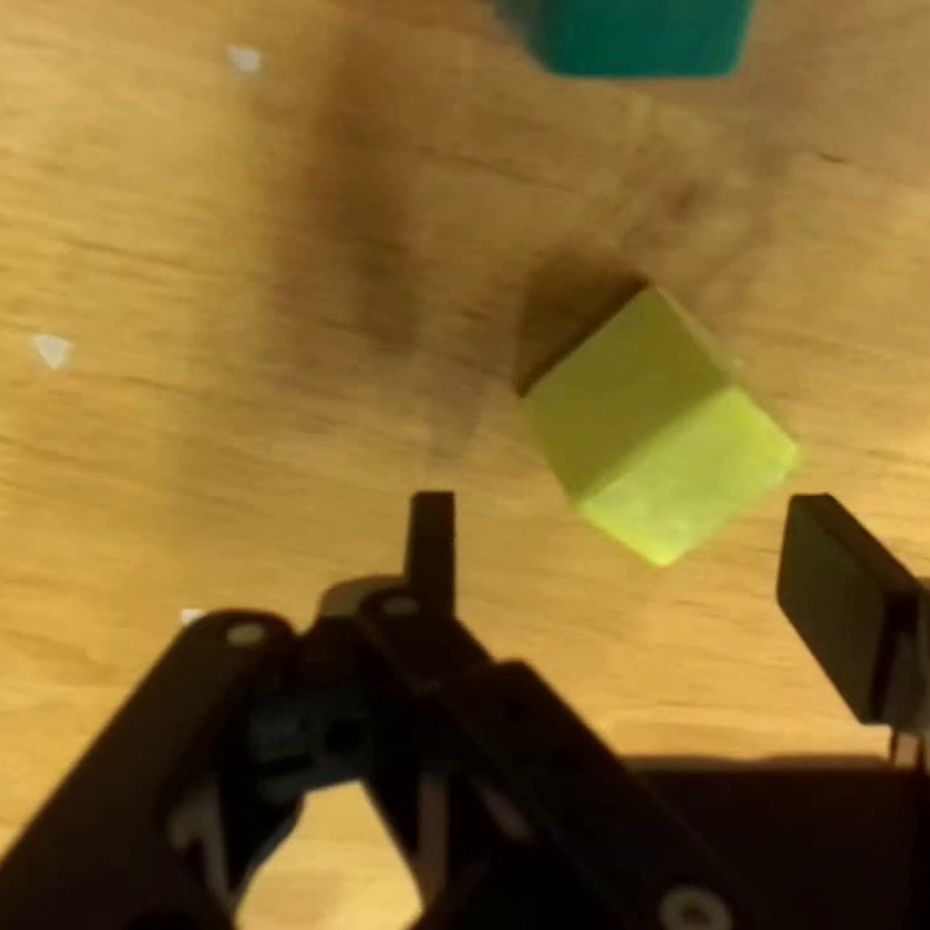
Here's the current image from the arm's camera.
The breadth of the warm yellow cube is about 0.033 m.
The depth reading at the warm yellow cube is 0.155 m.
